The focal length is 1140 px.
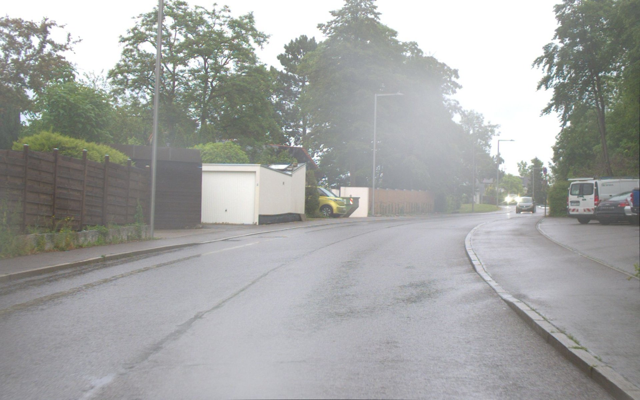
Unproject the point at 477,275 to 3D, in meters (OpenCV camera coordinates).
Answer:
(2.87, 1.41, 20.51)

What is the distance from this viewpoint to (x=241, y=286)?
58.6 ft

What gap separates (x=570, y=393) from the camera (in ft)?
28.5

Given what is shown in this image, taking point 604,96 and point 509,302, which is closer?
point 509,302

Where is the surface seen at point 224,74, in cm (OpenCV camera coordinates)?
(-603, -779, 7365)

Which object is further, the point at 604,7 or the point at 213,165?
the point at 604,7

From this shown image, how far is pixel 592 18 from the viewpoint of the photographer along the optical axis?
70.8 meters

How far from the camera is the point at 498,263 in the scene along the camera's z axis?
22079 mm

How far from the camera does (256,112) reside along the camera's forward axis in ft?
252

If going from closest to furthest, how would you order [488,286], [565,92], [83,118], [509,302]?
[509,302] < [488,286] < [83,118] < [565,92]

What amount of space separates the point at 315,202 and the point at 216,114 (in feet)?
48.4

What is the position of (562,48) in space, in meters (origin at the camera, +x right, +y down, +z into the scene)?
(14.73, -8.84, 68.84)

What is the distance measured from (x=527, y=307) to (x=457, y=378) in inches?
195

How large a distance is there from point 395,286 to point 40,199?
30.5 ft

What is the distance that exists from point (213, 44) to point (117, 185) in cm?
4673

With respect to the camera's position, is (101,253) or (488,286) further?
(101,253)

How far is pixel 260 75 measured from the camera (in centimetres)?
7657

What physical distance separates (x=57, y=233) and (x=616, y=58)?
53.6m

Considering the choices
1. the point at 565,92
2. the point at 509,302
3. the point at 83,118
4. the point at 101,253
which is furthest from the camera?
the point at 565,92

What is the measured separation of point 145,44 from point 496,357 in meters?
70.3

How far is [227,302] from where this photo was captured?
15536 mm

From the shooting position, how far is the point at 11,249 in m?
21.7

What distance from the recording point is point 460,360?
34.0ft
